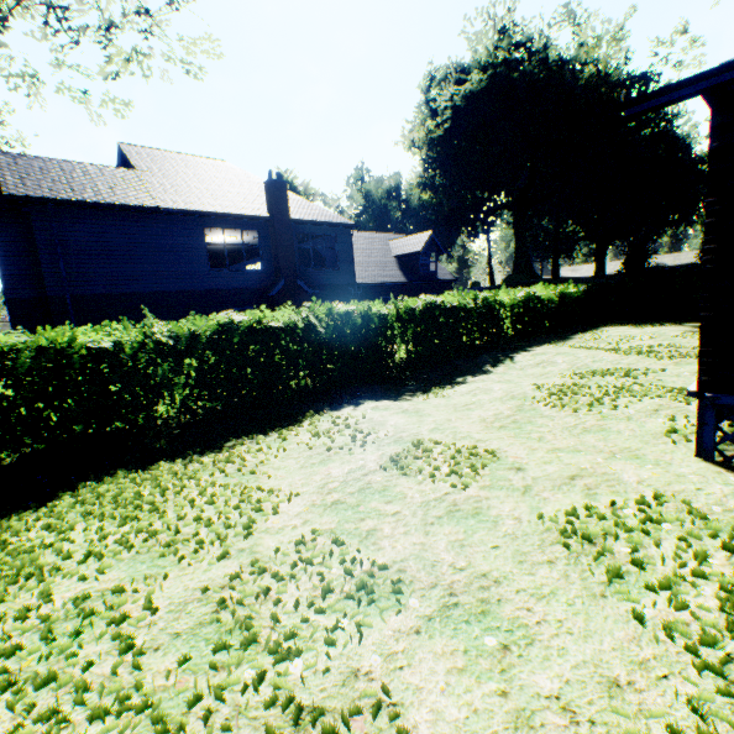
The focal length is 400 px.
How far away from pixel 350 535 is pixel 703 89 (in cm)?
563

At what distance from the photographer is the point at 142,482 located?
5824mm

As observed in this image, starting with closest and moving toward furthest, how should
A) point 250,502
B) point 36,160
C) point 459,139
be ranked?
1. point 250,502
2. point 36,160
3. point 459,139

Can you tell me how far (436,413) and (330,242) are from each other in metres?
19.3

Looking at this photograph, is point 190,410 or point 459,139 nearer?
point 190,410

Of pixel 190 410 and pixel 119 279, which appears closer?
pixel 190 410

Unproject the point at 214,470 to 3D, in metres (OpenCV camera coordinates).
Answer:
(-2.39, 1.62, 6.11)

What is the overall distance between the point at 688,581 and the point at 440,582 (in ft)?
6.10

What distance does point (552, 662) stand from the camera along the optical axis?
2.54 meters

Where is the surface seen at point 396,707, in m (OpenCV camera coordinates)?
(0.17, 2.03, 2.34)

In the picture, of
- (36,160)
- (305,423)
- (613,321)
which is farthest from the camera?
(613,321)

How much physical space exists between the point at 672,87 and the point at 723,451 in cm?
472

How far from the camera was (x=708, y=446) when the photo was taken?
5331mm

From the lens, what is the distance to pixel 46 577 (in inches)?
147

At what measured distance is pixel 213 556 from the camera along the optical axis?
3909 mm

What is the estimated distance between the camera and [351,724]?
2207 mm

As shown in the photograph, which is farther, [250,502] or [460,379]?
[460,379]

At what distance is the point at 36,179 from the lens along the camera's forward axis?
573 inches

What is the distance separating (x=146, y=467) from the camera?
645cm

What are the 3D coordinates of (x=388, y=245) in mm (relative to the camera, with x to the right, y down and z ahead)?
(1654, -9500, 31058)

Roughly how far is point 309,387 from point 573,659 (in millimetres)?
9776

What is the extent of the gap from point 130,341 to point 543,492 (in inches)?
337

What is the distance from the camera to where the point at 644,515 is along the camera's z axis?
3953 millimetres
